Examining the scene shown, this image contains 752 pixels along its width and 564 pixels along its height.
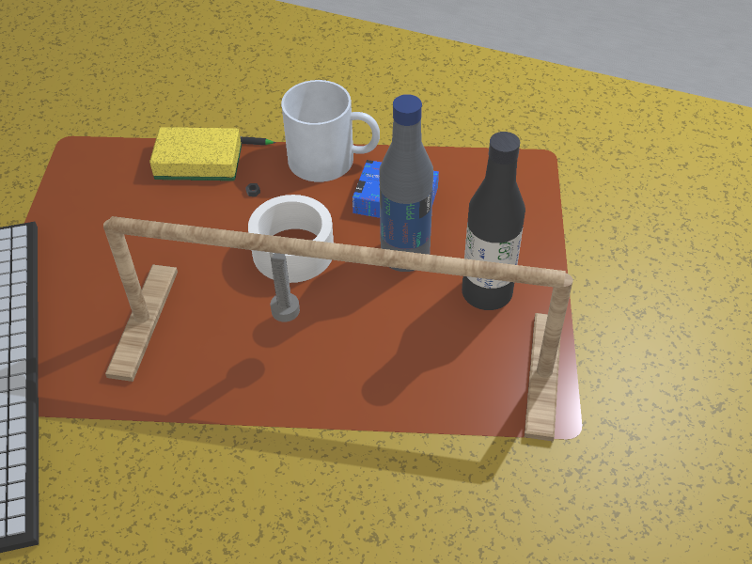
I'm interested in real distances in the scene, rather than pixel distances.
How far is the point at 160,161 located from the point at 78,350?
283 millimetres

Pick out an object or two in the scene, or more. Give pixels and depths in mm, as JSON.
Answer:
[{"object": "bottle", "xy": [406, 183], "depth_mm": 1030}, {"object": "mug", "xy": [323, 140], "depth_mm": 1187}]

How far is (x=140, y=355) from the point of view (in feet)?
3.452

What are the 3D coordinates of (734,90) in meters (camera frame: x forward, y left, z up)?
(2.393, -0.901, 0.481)

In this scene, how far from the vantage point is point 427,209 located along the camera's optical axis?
107.3 centimetres

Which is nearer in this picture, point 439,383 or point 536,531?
point 536,531

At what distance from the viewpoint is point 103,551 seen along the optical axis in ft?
3.006

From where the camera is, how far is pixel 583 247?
1160 mm

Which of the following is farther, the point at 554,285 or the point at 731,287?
the point at 731,287

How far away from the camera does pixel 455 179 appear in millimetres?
1240

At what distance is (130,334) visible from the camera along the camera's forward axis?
1.069 metres

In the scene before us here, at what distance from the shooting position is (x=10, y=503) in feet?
3.055

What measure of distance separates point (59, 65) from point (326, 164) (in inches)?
18.81

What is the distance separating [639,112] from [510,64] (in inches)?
7.93

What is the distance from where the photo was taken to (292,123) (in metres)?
1.178

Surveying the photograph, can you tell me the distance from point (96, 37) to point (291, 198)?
0.518 m

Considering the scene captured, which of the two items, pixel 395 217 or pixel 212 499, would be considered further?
pixel 395 217

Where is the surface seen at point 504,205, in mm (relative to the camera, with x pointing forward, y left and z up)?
(980, -132, 79)
